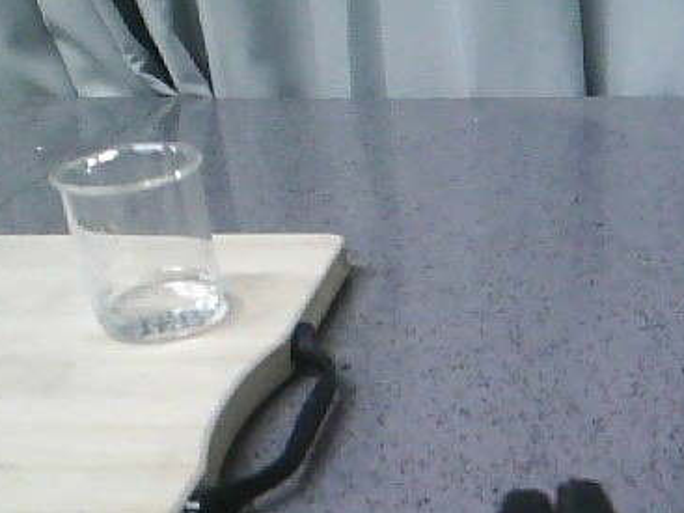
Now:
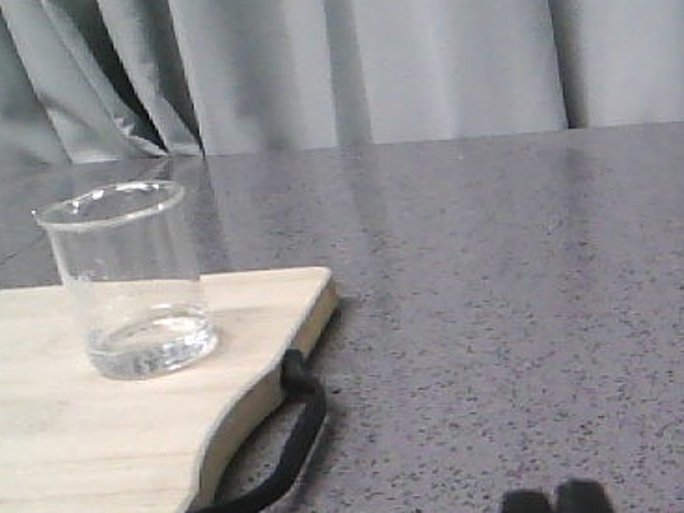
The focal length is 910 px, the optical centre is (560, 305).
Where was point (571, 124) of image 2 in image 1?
[590, 91]
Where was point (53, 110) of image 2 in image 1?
[61, 41]
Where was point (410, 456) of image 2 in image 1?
[419, 441]
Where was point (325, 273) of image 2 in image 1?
[337, 241]
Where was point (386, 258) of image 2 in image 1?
[398, 224]
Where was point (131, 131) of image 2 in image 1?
[141, 68]
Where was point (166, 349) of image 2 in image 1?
[176, 314]
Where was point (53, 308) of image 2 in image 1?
[60, 260]
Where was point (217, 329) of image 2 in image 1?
[227, 295]
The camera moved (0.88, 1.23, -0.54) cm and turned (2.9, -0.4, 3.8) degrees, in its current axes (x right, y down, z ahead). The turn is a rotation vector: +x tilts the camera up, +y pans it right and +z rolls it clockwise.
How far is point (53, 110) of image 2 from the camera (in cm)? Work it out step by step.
Match in image 1: (61, 41)
Lens distortion: small
Without the rotation = (61, 41) rotated by (-2.9, 0.4, -3.8) degrees = (61, 124)
Parallax in y = 124 − 110 = 14 px
Pixels from centre = 124 − 305 = -181 px
Depth = (focal length × move down − pixels from centre × move ahead) / parallax = (910 × 1.23 − (-181) × (-0.54)) / 14 = (1119.3 − 97.74) / 14 = 1021.56 / 14 = 73.0 cm
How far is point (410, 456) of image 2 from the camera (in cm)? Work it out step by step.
Match in image 1: (419, 441)
Lens distortion: small
Without the rotation = (419, 441) rotated by (-2.9, 0.4, -3.8) degrees = (435, 497)
Parallax in y = 497 − 456 = 41 px
Pixels from centre = 497 − 305 = 192 px
Depth = (focal length × move down − pixels from centre × move ahead) / parallax = (910 × 1.23 − 192 × (-0.54)) / 41 = (1119.3 − (-103.68)) / 41 = 1222.98 / 41 = 29.8 cm
